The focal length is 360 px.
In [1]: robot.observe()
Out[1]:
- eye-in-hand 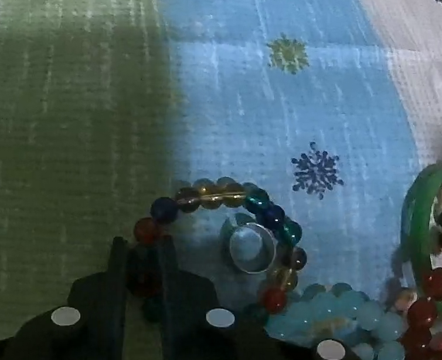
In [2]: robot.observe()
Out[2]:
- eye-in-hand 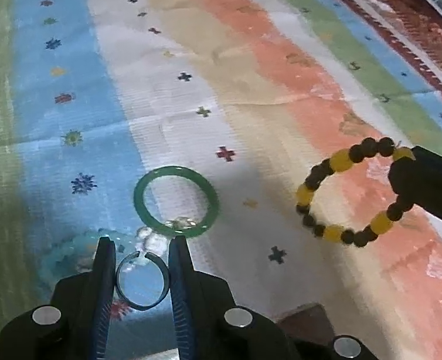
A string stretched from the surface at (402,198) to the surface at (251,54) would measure 380 millimeters.
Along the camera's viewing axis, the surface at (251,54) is 489 millimeters out.
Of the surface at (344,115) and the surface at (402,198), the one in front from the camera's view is the surface at (402,198).
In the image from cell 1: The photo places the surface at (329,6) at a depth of 177 millimeters.
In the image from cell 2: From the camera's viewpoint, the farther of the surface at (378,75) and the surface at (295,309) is the surface at (378,75).
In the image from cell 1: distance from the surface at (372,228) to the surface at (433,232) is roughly 36 millimeters
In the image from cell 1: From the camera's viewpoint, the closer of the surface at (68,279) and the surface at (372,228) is the surface at (68,279).
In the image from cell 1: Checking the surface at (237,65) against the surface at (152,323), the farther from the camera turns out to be the surface at (237,65).
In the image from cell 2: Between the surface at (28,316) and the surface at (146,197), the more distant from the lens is the surface at (146,197).
